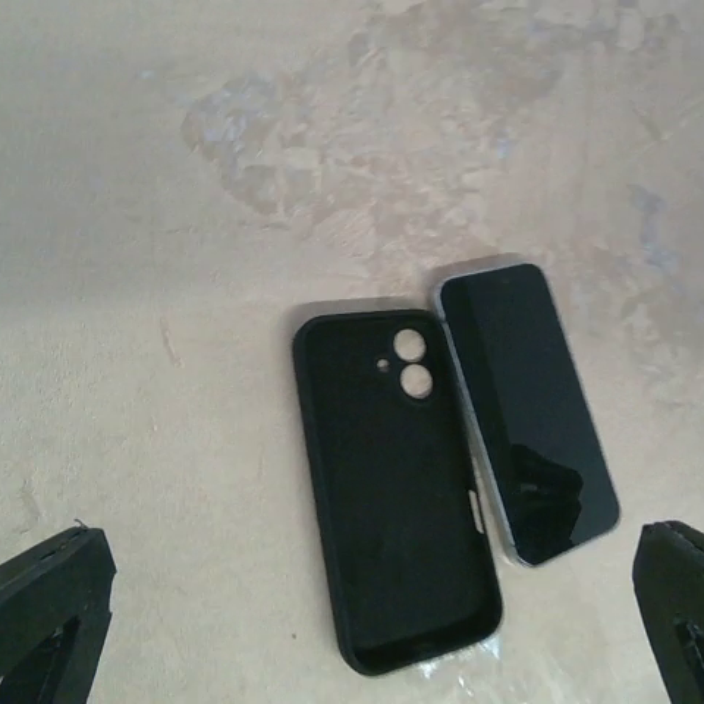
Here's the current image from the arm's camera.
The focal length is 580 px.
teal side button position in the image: Not found.
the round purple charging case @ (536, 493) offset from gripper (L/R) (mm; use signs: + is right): Not in the image.
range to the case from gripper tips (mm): 163
